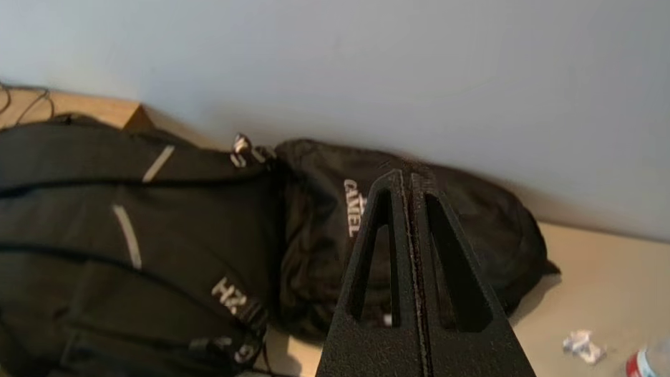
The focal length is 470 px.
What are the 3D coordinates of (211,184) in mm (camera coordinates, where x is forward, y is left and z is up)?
(647, 166, 5)

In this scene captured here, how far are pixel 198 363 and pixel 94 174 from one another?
10.27 inches

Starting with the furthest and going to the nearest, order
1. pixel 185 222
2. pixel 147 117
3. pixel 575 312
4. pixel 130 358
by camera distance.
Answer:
pixel 147 117 → pixel 575 312 → pixel 185 222 → pixel 130 358

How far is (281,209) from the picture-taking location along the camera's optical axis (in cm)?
72.2

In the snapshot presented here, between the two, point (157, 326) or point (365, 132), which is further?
point (365, 132)

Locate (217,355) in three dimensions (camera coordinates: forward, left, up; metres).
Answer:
(0.527, 0.131, -0.187)

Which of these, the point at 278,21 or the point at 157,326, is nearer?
the point at 157,326

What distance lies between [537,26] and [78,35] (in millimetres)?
654

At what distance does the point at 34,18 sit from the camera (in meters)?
0.736

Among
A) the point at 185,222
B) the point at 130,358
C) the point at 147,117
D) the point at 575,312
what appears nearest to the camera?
the point at 130,358

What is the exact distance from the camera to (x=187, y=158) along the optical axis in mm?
647

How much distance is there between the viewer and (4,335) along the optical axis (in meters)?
0.494

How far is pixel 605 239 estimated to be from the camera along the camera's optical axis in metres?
0.738

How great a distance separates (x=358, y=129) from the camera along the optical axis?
72.4 cm

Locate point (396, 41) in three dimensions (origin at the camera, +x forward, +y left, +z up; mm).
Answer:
(584, -78, 182)

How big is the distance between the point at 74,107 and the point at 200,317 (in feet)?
1.651

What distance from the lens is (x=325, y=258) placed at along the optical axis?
0.658 metres

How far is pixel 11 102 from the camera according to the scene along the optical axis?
88.1 cm

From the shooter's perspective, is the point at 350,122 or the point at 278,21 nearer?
the point at 278,21

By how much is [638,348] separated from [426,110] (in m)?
0.452

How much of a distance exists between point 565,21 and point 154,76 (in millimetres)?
595

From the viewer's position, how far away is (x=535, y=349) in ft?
2.069

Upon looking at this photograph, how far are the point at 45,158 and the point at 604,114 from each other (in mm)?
709
